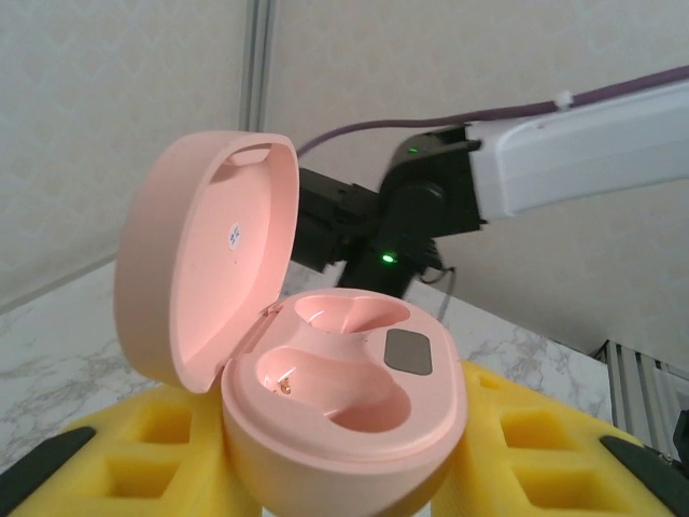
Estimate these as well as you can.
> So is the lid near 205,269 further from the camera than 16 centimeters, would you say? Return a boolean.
false
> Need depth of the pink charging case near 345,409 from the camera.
6.8 centimeters
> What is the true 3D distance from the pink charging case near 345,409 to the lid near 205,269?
3.5 centimeters
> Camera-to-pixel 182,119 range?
66.5 centimeters
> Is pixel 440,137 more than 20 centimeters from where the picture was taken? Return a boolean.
true
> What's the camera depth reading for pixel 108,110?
54.2 centimeters
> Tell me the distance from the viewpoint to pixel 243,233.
9.0 centimeters
